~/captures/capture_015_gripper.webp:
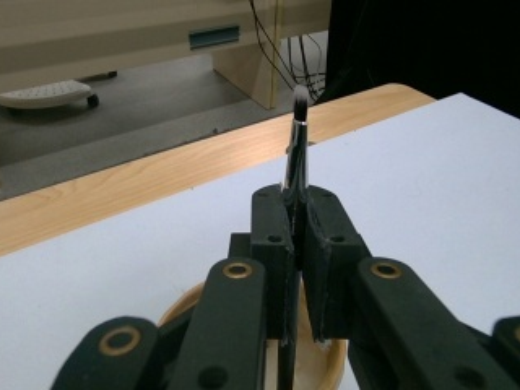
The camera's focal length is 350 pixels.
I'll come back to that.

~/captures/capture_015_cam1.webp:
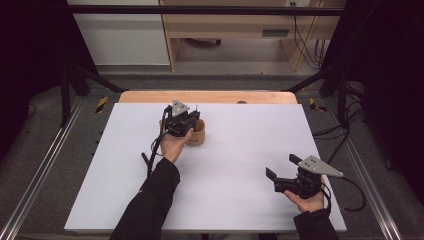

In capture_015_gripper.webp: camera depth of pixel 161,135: 1.5 m
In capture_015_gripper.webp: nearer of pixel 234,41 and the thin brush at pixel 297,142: the thin brush at pixel 297,142
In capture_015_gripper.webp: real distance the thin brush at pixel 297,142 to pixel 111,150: 1.5 m
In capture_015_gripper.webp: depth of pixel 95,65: 1.2 m
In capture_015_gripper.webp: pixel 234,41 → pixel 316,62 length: 0.6 m
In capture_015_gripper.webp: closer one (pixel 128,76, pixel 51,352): pixel 51,352
